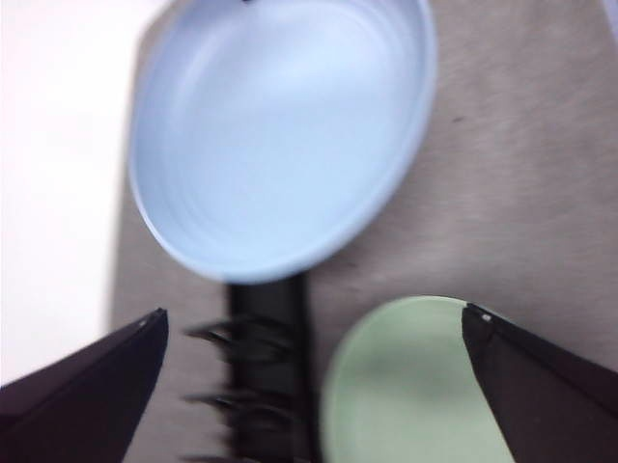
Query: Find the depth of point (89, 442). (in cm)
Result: About 9.3 cm.
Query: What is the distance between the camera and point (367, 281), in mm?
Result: Roughly 410 mm from the viewpoint.
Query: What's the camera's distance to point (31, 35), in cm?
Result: Roughly 75.7 cm.
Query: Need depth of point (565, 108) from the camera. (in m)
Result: Looks like 0.328 m.
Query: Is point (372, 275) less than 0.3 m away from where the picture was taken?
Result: No.
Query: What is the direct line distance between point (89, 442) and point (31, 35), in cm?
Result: That's roughly 88.8 cm.
